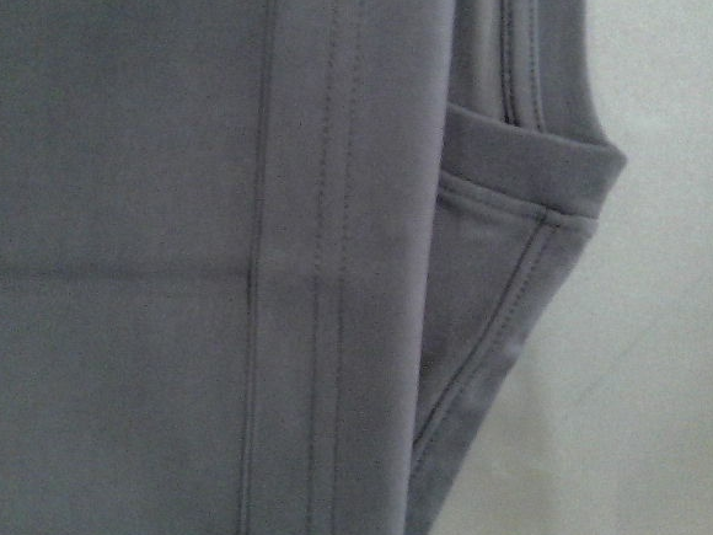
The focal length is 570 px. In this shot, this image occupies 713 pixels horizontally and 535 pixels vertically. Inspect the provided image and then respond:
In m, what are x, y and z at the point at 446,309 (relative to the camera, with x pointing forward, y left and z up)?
(0.148, -0.023, -0.011)

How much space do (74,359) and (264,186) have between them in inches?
2.39

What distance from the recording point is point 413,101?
139 mm

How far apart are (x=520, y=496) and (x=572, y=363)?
0.038 m

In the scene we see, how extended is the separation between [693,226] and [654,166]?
2.1 cm

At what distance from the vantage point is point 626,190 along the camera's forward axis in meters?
0.156

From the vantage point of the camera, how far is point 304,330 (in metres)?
0.138

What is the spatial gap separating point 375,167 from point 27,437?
10.4 centimetres

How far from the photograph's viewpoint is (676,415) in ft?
0.527

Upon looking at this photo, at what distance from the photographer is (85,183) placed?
0.431 ft

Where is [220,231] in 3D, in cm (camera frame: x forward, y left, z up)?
(13.6, 3.3, 0.9)

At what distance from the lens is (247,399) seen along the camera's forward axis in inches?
5.42

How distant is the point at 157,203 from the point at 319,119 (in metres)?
0.043

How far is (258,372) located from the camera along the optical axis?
13.7 cm

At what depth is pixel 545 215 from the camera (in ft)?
0.494

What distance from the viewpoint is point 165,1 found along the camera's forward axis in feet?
0.437

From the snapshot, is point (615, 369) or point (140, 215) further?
point (615, 369)

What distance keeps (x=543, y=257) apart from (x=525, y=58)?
0.171ft

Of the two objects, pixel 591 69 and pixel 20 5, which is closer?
pixel 20 5

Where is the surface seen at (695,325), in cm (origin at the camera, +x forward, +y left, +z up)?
(16.1, -9.5, -1.6)

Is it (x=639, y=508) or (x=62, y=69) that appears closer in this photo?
(x=62, y=69)
